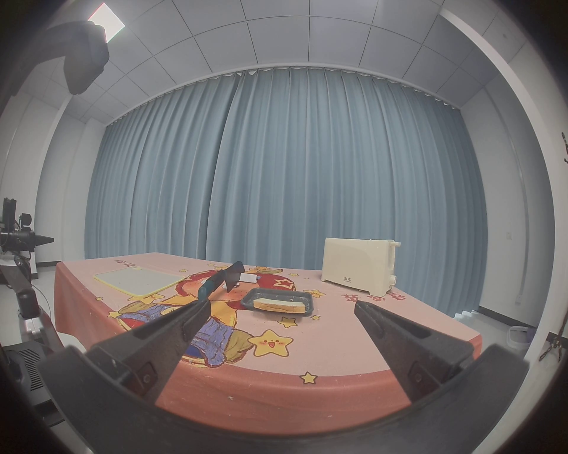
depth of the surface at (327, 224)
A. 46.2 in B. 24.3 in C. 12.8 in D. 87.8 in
A.
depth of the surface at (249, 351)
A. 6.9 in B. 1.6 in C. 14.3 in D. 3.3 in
A.
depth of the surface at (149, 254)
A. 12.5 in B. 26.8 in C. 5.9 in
B.
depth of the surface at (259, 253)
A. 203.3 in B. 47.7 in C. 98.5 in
B.
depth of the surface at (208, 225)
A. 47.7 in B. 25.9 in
A.
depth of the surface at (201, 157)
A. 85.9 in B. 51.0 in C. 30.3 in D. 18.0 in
B.
